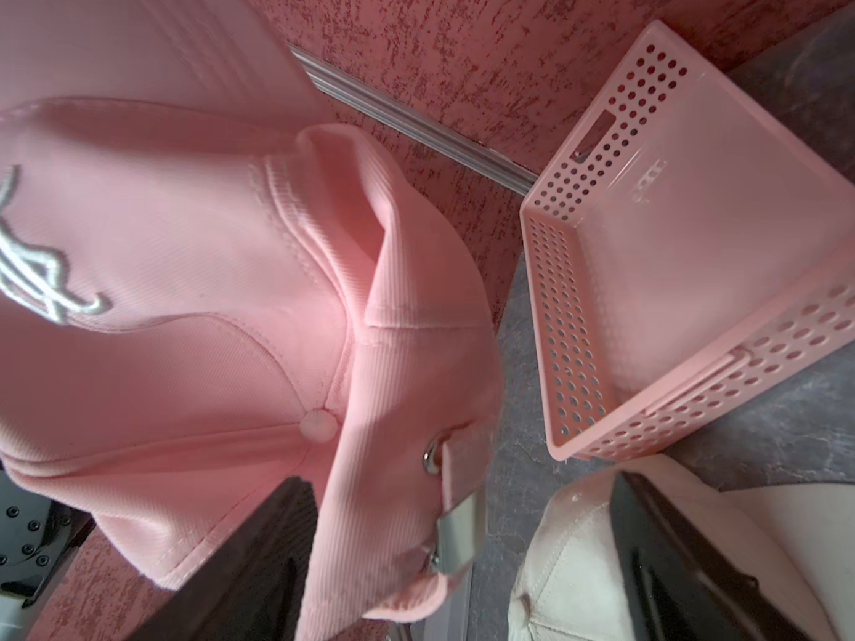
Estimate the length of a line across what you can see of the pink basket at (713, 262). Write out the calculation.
Real size: about 25.7 cm
Opposite edges: (548, 443), (804, 144)
Apparent size = sqrt((804 - 548)^2 + (443 - 144)^2) = 394 px
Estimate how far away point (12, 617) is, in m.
0.241
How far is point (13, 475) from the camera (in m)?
0.143
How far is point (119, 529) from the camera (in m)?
0.145
